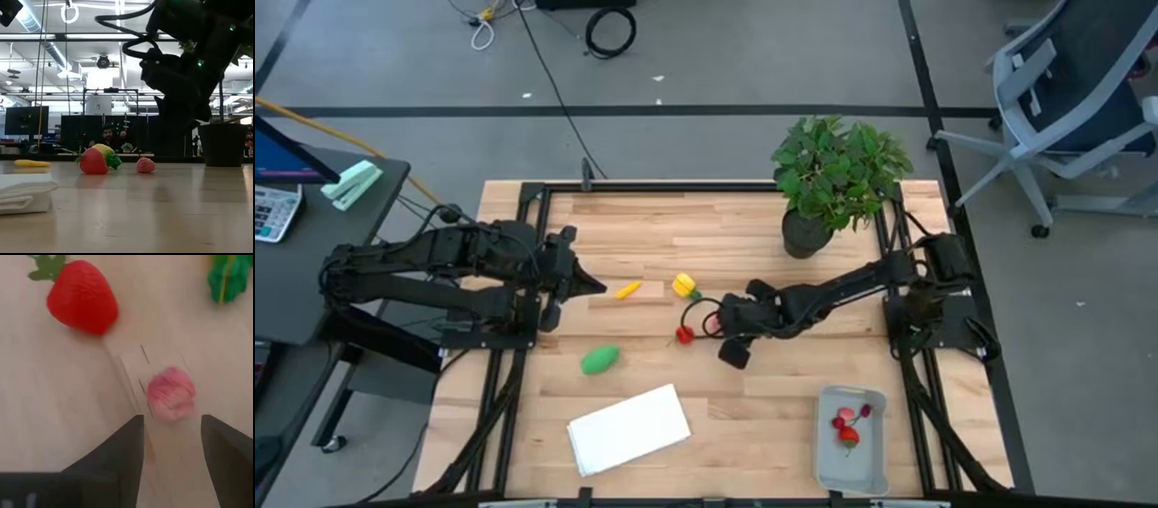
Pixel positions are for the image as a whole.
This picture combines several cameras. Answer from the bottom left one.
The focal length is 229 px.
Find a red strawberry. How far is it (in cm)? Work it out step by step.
Pixel: (81, 301)
Edges: (47, 305), (101, 274)
Span in pixels = sqrt((101 - 47)**2 + (305 - 274)**2) = 62 px
Physical span ~ 3.8 cm
Distance from the camera = focal length * physical span / span in pixels = 229 * 3.8 / 62 = 14.0 cm
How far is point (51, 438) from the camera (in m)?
0.14
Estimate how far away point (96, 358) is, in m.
0.15
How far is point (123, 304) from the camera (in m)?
0.16
